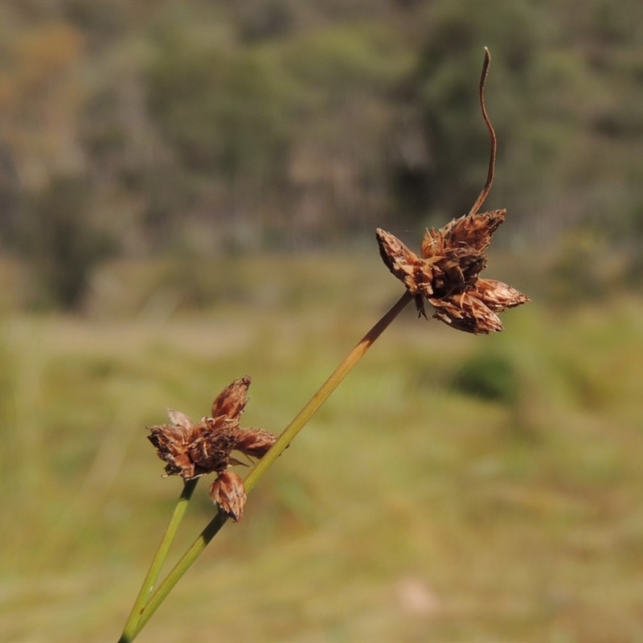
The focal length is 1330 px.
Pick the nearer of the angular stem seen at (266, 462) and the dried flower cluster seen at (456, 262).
angular stem
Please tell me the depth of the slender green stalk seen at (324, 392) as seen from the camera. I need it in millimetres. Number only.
148
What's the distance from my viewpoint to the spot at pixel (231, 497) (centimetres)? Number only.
17.2
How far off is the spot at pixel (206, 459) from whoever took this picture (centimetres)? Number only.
17.6
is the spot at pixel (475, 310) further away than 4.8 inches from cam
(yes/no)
yes
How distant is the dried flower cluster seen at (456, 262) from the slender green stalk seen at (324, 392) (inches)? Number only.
1.2
